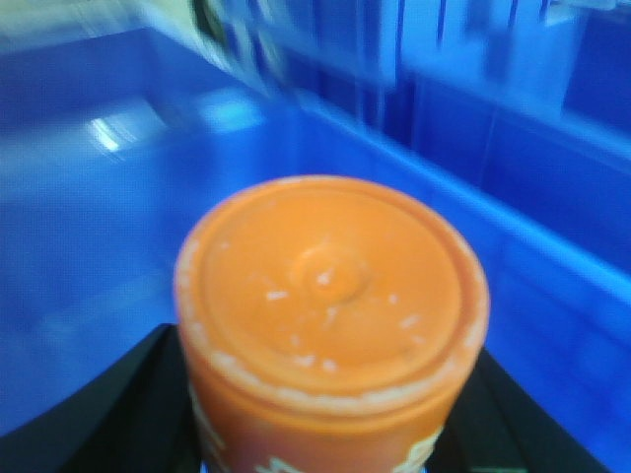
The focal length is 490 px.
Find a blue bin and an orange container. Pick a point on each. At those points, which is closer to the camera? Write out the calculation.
Blue bin: pixel (119, 158), depth ~ 41.3 cm
Orange container: pixel (333, 300), depth ~ 7.8 cm
Comparison: 7.8 < 41.3
Closer: orange container
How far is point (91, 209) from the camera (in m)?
0.414
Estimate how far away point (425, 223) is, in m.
0.090
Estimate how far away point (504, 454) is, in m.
0.071
